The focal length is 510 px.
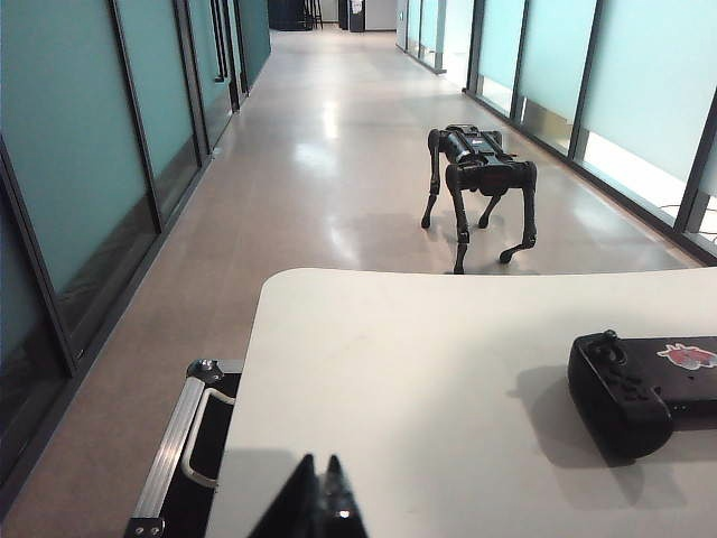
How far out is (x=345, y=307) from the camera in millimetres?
537

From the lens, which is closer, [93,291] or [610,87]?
[93,291]

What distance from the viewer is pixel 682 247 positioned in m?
2.215

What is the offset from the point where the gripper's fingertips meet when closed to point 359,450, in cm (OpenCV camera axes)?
(0.3, 9.4, 27.9)

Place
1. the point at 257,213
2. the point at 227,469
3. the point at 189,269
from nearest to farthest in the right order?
the point at 227,469 < the point at 189,269 < the point at 257,213

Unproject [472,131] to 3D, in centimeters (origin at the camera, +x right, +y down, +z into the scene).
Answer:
(44.5, -59.2, 217.5)

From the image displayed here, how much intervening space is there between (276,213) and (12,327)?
1492 mm

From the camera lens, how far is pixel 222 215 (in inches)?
99.71

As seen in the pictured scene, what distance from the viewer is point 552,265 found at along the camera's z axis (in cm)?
208.7

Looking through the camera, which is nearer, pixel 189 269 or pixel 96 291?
pixel 96 291

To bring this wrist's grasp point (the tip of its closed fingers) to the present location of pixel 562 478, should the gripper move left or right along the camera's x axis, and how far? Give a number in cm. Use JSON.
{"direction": "right", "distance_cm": 14.5}

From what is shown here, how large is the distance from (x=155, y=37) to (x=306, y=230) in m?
1.094

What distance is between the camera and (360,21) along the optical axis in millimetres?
7500

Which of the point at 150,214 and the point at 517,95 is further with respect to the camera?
the point at 517,95

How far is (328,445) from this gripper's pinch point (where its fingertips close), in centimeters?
29.7

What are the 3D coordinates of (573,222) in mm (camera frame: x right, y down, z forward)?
(992, -232, 2471)

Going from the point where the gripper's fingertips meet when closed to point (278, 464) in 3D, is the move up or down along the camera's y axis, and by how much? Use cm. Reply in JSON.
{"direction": "down", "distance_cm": 9.9}

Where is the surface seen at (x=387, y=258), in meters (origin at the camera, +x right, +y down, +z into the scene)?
(0.080, -0.051, 2.147)

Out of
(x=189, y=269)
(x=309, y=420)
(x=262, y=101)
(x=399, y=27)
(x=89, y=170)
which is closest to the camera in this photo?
(x=309, y=420)

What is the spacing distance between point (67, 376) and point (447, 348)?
132.1cm

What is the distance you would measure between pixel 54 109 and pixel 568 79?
9.389 ft

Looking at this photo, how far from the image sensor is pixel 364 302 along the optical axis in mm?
547

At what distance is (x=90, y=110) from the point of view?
5.312 ft

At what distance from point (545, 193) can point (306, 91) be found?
321.1cm

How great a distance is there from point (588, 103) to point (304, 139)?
1.910m

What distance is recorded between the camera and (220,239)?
230.1 centimetres

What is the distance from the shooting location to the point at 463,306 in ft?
1.782
